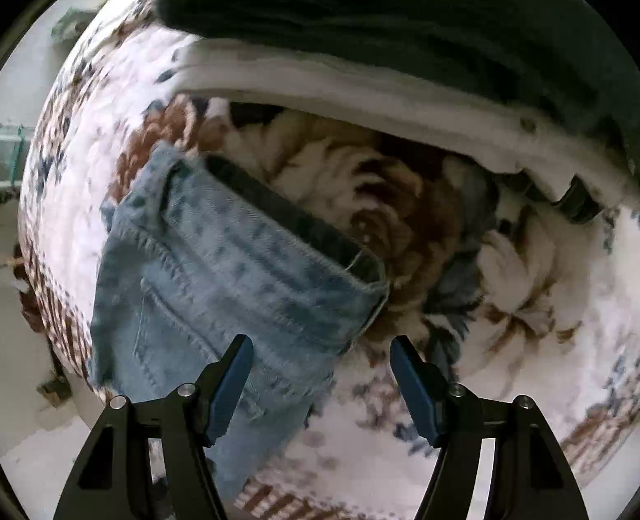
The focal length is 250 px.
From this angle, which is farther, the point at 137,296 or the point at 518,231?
the point at 137,296

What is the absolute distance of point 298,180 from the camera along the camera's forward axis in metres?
0.164

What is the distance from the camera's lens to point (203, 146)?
6.81 inches

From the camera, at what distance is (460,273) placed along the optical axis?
0.494 feet

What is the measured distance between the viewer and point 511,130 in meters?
0.075

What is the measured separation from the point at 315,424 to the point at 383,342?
0.316ft

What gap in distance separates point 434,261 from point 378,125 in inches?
3.61

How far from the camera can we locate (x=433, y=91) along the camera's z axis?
8.2 centimetres

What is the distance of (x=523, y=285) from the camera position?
0.140 metres

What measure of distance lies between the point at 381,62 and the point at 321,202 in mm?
98

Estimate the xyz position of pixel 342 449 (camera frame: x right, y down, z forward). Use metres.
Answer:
(0.021, 0.169, 0.179)

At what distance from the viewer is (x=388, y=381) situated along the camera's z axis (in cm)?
16.6

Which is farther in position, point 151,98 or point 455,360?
point 151,98

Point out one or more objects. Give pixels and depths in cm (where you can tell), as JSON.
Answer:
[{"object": "pants", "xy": [240, 274]}, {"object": "floral tablecloth", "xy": [528, 303], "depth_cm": 13.9}]

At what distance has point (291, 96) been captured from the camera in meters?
0.103

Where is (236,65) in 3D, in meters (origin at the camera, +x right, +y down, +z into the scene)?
(-0.041, -0.098, 0.094)

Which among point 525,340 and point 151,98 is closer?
point 525,340

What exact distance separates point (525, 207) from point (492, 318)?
8.4 cm
